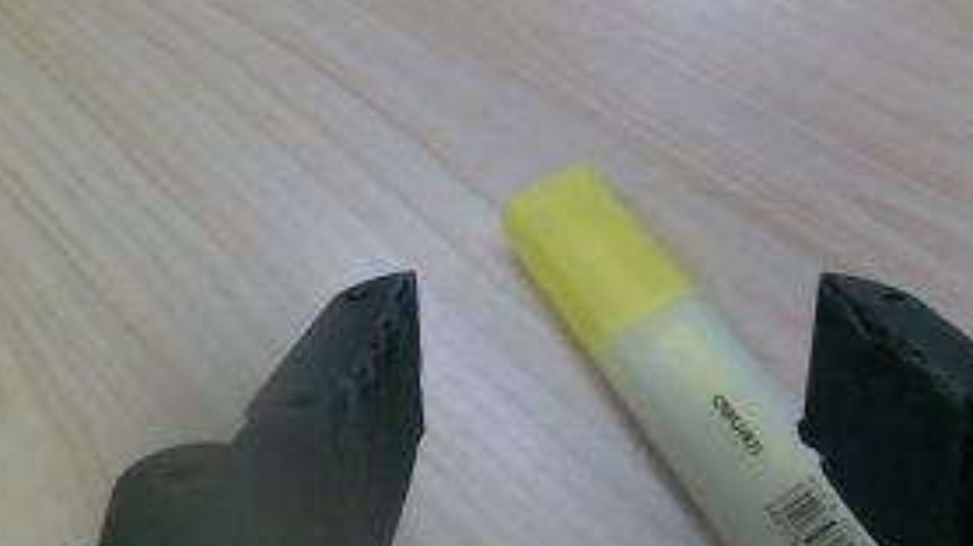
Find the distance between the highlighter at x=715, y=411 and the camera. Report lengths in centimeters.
13.5 cm
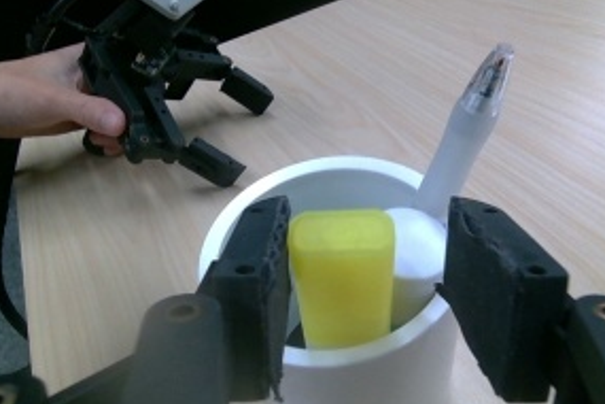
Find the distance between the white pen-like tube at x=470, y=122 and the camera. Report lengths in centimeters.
11.9 cm
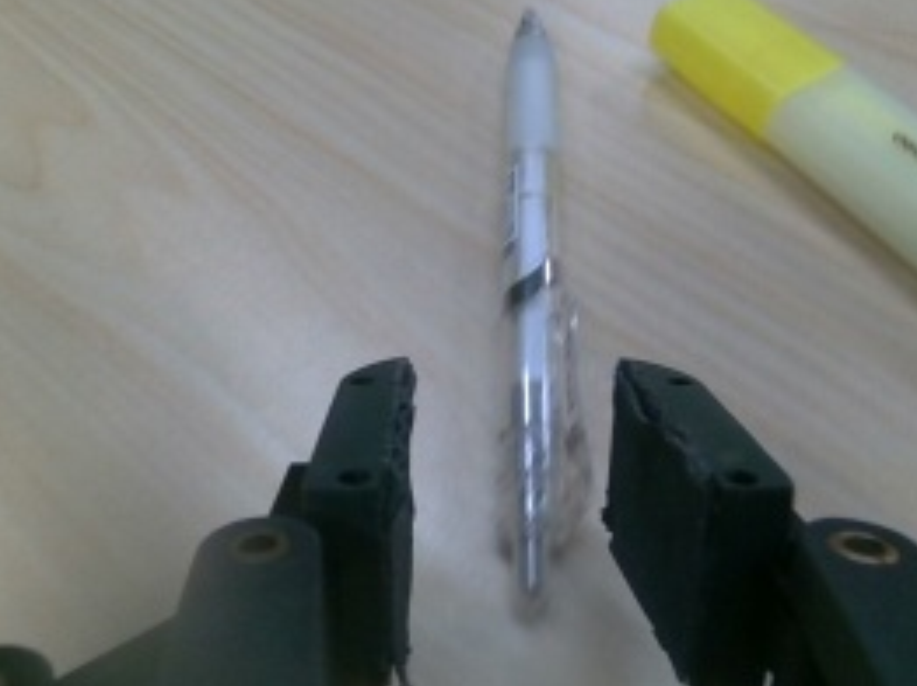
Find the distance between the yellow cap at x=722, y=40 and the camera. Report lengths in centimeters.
17.0 cm
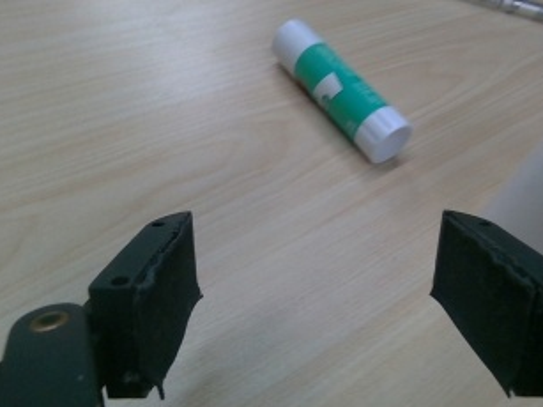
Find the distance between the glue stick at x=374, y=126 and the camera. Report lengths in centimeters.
18.4 cm
